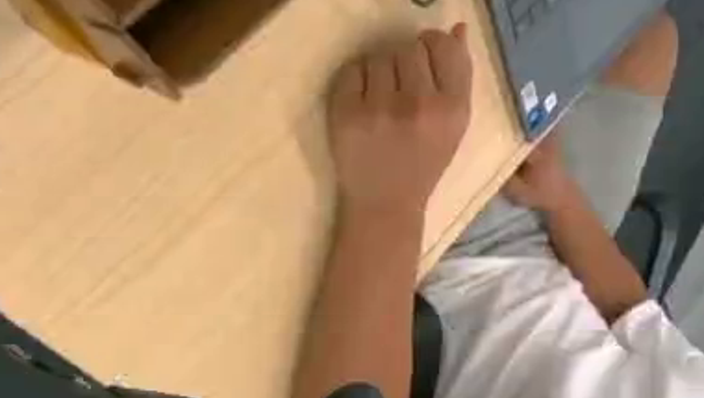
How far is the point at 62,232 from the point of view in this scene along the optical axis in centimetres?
46.9

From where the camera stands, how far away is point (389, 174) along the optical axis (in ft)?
1.776

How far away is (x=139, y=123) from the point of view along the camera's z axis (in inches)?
18.71

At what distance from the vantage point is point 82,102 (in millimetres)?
450

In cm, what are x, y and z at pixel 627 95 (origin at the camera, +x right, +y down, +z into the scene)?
(37.1, -14.0, 105.4)

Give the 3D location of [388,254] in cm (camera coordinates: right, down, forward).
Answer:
(2.7, 3.9, 56.4)

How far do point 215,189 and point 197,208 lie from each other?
0.054ft

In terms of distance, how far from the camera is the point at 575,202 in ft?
3.197

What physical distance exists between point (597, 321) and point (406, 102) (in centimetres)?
51.5

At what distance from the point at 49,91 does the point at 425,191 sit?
0.793 ft

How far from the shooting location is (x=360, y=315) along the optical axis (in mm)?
569

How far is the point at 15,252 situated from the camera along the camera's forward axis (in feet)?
1.495

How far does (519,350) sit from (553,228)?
6.97 inches

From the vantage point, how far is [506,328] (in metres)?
0.884

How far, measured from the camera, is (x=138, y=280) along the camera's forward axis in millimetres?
511

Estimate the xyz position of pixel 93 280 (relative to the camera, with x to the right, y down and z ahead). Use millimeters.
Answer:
(-150, 49, 492)
